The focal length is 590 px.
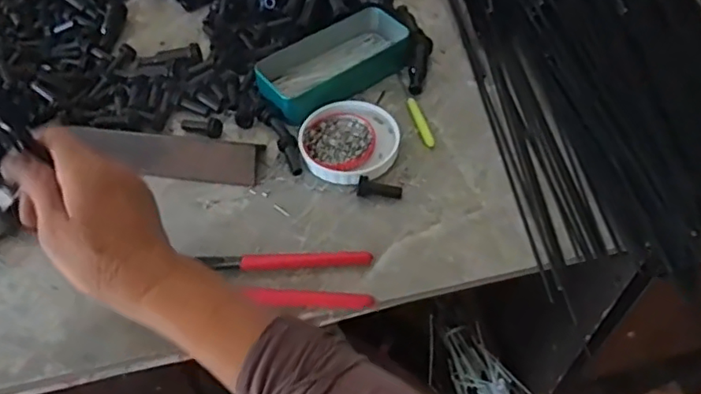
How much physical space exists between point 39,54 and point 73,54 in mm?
38

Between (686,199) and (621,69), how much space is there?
144mm

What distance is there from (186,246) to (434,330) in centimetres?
84.7

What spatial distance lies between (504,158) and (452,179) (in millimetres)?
54

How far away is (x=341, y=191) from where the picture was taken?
52.1 cm

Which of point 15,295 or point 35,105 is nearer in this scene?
point 15,295

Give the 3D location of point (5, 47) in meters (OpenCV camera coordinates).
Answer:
(-0.377, -0.163, 0.643)

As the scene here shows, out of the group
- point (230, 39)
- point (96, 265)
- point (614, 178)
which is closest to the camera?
point (96, 265)

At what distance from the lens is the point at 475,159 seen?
21.40 inches

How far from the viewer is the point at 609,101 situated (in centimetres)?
54.6

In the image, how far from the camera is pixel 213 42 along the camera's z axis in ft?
2.12

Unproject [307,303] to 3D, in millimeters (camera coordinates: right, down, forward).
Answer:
(-32, 79, 441)

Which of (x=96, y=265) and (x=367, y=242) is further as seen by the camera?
(x=367, y=242)

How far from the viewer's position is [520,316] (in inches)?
45.89

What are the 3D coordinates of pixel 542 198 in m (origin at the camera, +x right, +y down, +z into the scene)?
(0.163, 0.001, 0.509)

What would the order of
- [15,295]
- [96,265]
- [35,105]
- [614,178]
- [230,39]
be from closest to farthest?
1. [96,265]
2. [15,295]
3. [614,178]
4. [35,105]
5. [230,39]

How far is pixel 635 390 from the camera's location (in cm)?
105.4

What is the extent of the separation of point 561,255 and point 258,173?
0.875 feet

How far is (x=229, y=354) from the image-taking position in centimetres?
32.3

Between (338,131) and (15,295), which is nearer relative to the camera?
(15,295)

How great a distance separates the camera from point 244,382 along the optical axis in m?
0.32

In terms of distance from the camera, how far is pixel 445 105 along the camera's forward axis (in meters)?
0.59

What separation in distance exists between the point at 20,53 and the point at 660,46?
0.65 meters
